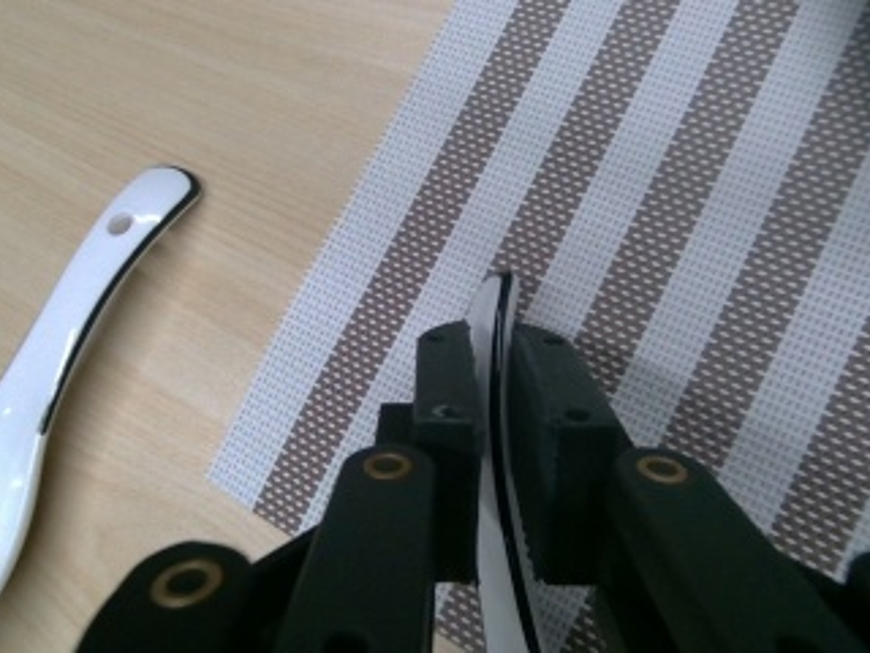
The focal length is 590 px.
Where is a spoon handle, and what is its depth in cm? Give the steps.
Pixel: (164, 191)
Opposite edges: (16, 411), (172, 169)
Size in the image = sqrt((172 - 16)**2 + (411 - 169)**2) = 288 px
Physical size ~ 6.6 cm
Depth = focal length * physical size / size in the image = 590 * 6.6 / 288 = 13.5 cm
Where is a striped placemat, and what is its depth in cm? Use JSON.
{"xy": [683, 156], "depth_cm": 12.1}
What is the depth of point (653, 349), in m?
0.12
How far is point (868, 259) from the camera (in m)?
0.11
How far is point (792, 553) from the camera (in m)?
0.10
